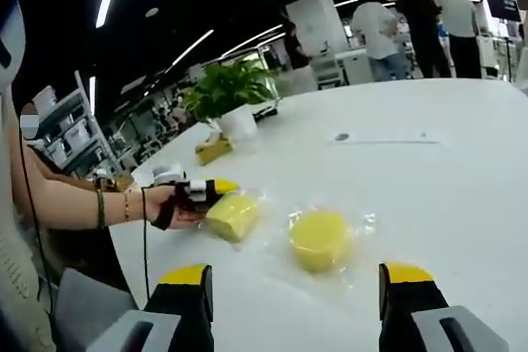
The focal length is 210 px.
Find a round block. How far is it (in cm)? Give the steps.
Position in the image: (318, 238)
Edges: (291, 245), (350, 236)
Size in pixels = √((350 - 291)² + (245 - 236)²) = 60 px
Real size ≈ 7.4 cm
Depth = focal length · real size / size in pixels = 210 · 7.4 / 60 = 25.9 cm
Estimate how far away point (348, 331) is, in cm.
17.3
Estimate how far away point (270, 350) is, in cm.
17.6
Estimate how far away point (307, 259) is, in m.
0.251
